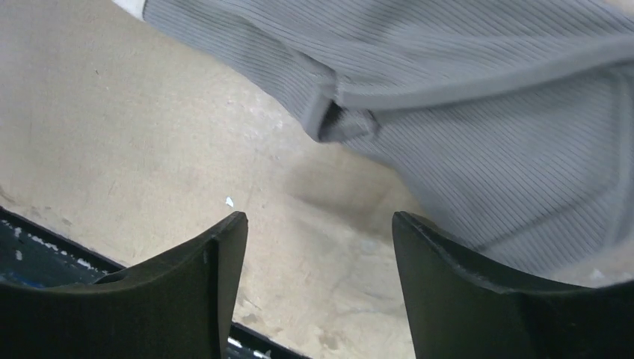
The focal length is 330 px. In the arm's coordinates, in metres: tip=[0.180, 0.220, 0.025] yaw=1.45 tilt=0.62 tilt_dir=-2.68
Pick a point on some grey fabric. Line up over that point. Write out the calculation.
Grey fabric: at (472, 90)
Going straight down, the gripper lands at: (332, 203)
Offset right in the picture ≈ 0.056 m
Offset up in the picture ≈ 0.059 m
Picture right, in the arm's axes = (cos(yaw), sin(yaw)) = (cos(1.45), sin(1.45)) = (0.121, 0.993)
Picture up, in the arm's axes = (-sin(yaw), cos(yaw)) = (-0.993, 0.121)
Move = offset right × picture right + offset up × picture up = 0.056 × (0.121, 0.993) + 0.059 × (-0.993, 0.121) = (-0.052, 0.063) m
Goal = tip + move = (0.180, 0.220) + (-0.052, 0.063) = (0.128, 0.283) m
Distance to move = √((-0.052)² + 0.063²) = 0.082 m
Already lined up (within 0.02 m)? 0.082 ≥ 0.02, so no
